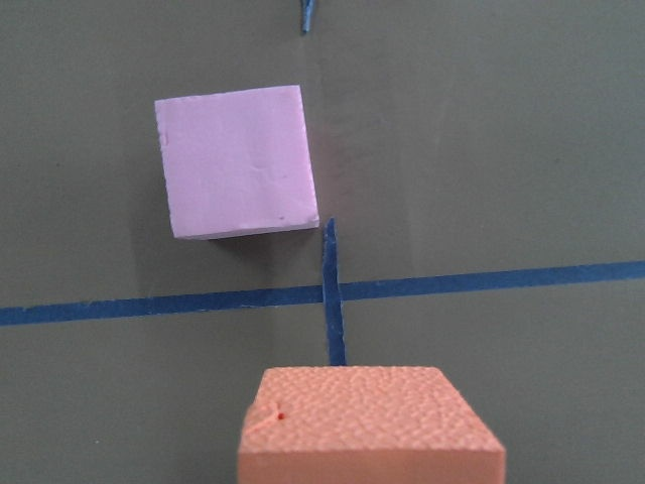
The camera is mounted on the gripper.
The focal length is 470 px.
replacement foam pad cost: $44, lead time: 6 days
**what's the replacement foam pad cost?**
$44

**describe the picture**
A downward view of a dull grey-brown surface with crossing blue tape lines, a pink block just above the crossing, and a textured orange piece poking in from the bottom.

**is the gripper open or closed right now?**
can't tell from this view

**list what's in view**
A pink block, blue tape strips, a textured orange piece at the bottom edge, and a dull grey-brown surface.

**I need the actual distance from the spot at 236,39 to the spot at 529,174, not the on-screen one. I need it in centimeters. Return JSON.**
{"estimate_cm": 17.9}

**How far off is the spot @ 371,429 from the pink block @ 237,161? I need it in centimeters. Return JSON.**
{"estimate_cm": 13.1}

